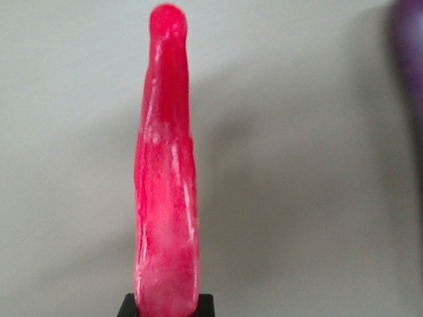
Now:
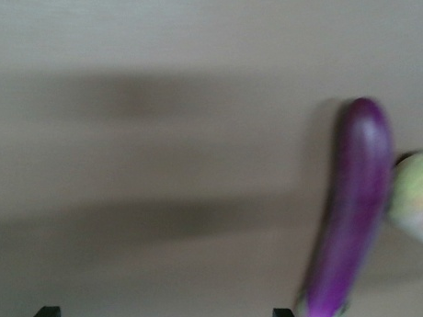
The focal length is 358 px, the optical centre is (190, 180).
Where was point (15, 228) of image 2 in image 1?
[73, 271]
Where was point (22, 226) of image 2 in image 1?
[79, 268]
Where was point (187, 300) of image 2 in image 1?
[280, 305]
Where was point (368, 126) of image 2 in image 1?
out of view
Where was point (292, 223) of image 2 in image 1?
[378, 180]
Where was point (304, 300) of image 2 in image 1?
out of view
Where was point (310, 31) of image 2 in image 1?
out of view
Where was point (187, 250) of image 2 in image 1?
[257, 248]
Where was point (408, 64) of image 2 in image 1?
out of view
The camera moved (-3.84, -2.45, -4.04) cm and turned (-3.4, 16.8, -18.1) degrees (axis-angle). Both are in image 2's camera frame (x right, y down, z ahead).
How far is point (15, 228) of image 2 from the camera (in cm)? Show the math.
In image 1: (73, 271)
Lens distortion: small
Corrected for the turn = (73, 271) rotated by (3.4, -16.8, 18.1) degrees = (-80, 197)
Disparity in x = -80 - 15 = -95 px
Pixels from centre = -80 - 190 = -270 px
Depth = (focal length · move right - pixels from centre · move ahead) / disparity = (358 · (-3.84) - (-270) · (-4.04)) / (-95) = (-1374.72 - 1090.8) / (-95) = -2465.52 / (-95) = 26.0 cm
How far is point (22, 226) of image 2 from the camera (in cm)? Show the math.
In image 1: (79, 268)
Lens distortion: small
Corrected for the turn = (79, 268) rotated by (3.4, -16.8, 18.1) degrees = (-71, 196)
Disparity in x = -71 - 22 = -93 px
Pixels from centre = -71 - 190 = -261 px
Depth = (focal length · move right - pixels from centre · move ahead) / disparity = (358 · (-3.84) - (-261) · (-4.04)) / (-93) = (-1374.72 - 1054.44) / (-93) = -2429.16 / (-93) = 26.1 cm
